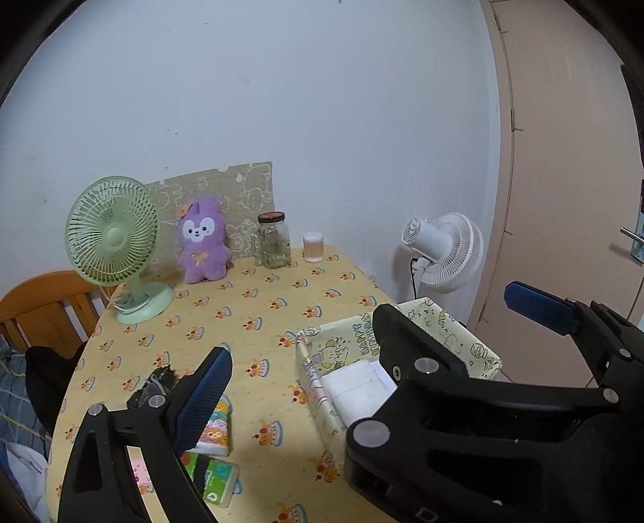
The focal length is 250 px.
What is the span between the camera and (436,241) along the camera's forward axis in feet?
2.380

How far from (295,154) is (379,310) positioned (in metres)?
0.671

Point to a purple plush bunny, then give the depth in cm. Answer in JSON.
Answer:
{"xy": [203, 241], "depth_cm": 56.7}

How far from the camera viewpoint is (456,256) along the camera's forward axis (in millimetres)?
705

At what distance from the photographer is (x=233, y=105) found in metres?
0.515

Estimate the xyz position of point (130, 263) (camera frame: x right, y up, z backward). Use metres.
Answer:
(-0.379, 0.035, -0.375)

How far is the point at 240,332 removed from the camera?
1.405 ft

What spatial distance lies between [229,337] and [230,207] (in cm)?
40.2

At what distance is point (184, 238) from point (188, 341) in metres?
0.296

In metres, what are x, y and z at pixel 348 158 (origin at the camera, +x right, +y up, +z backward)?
(0.074, 0.381, -0.702)

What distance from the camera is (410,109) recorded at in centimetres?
68.0

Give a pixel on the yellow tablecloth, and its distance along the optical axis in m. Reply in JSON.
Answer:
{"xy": [261, 314], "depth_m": 0.479}

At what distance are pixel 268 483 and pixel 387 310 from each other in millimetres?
246

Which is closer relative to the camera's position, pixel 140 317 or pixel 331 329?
pixel 331 329

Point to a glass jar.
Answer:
(276, 241)

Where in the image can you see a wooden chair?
[44, 306]

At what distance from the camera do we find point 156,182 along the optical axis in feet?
1.740

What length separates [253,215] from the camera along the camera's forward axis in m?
0.683

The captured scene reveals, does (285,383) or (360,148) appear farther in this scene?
(360,148)

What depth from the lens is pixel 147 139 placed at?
1.514 feet

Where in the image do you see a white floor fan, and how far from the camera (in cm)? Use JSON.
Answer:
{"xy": [446, 249], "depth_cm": 73.9}

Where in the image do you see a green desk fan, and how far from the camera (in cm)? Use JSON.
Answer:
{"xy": [112, 245], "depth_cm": 32.5}

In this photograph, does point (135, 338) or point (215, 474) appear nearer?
point (215, 474)
